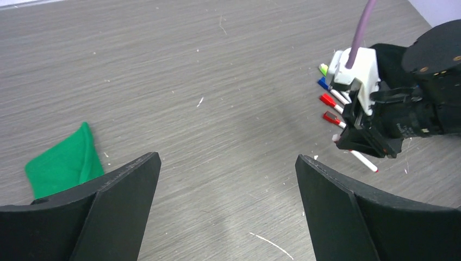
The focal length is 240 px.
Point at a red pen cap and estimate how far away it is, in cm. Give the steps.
Location: (330, 117)
Edges: (324, 114), (340, 122)
Span in pixels = √((340 − 324)² + (122 − 114)²) = 18 px
Actual span ≈ 3.6 cm
Distance from the camera = focal length × actual span ÷ span in pixels = 240 × 3.6 ÷ 18 = 48.0 cm
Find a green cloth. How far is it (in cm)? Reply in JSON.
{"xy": [68, 166], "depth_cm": 35.6}
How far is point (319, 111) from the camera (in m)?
0.48
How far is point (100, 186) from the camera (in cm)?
8.9
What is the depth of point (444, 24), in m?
0.21
